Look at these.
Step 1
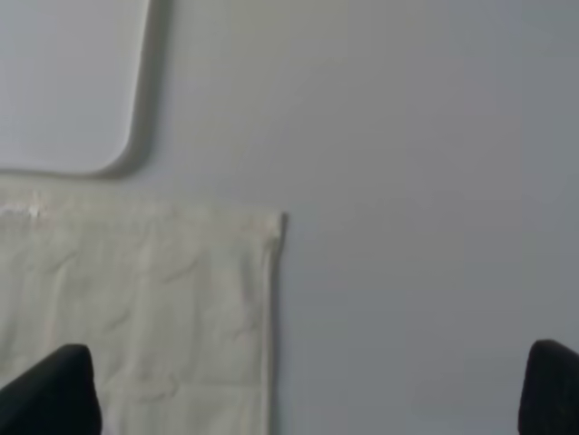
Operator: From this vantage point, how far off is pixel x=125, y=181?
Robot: Approximately 44.2cm.
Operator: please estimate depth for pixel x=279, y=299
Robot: Approximately 42.0cm.
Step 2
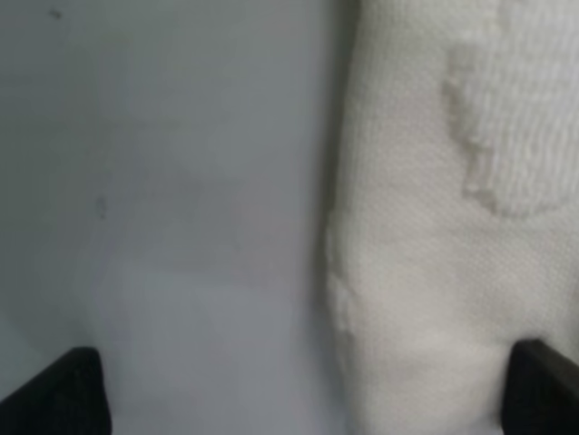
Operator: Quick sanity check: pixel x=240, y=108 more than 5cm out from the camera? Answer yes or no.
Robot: Yes.
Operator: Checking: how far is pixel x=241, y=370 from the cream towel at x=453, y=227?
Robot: Approximately 5.5cm.
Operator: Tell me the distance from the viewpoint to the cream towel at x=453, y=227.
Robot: Approximately 9.4cm.
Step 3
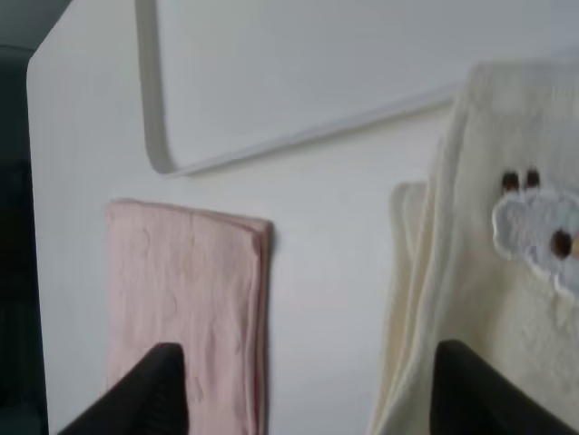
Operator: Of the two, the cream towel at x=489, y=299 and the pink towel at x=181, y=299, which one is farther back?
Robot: The pink towel.
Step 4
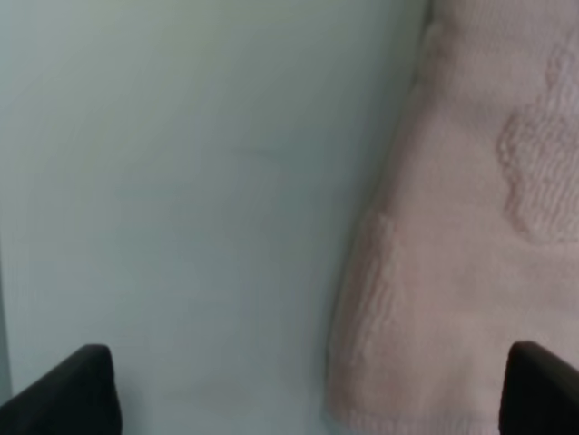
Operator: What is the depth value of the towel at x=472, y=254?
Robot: Approximately 12.6cm.
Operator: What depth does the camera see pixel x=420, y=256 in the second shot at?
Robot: Approximately 9.6cm.
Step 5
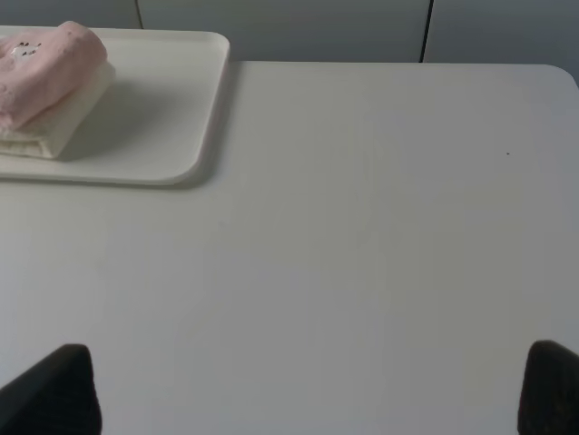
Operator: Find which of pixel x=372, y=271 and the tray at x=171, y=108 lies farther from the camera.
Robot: The tray at x=171, y=108.
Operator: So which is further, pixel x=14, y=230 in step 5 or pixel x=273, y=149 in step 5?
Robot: Pixel x=273, y=149 in step 5.
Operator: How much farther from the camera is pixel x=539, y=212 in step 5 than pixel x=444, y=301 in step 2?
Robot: 40.2cm.
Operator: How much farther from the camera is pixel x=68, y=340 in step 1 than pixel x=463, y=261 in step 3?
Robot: 19.4cm.
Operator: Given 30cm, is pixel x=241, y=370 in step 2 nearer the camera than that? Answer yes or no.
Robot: Yes.
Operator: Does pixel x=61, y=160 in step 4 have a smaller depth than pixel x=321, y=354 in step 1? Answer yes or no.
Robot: Yes.
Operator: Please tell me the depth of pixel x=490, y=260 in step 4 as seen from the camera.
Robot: Approximately 12.7cm.
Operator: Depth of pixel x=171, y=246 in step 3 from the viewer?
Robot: Approximately 39.2cm.
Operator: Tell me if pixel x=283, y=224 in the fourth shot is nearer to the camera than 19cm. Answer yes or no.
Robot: Yes.
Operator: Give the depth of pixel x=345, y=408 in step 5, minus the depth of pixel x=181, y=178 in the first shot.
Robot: -6.2cm.
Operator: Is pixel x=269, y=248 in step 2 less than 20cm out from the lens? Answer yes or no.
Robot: Yes.
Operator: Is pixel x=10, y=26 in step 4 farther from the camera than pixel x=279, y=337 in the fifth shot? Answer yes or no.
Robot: No.
